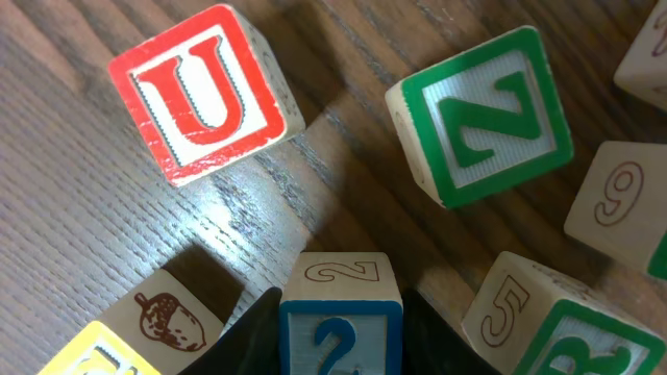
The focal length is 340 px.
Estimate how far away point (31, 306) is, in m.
0.12
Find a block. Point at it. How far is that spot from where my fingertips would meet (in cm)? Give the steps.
Where the fingertips would meet: pixel (332, 307), depth ≈ 9.5 cm
Block: pixel (475, 108), depth ≈ 7.0 cm
Forward = object depth - fingertip depth = 7.0 - 9.5 = -2.5 cm
Right of the fingertips ≈ 3.0 cm
Down from the fingertips ≈ -5.0 cm
Distance = √(forward² + right² + down²) = √((-2.5)² + 3.0² + (-5.0)²) = 6.3 cm
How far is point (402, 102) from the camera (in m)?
0.07
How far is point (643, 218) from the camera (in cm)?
7.9
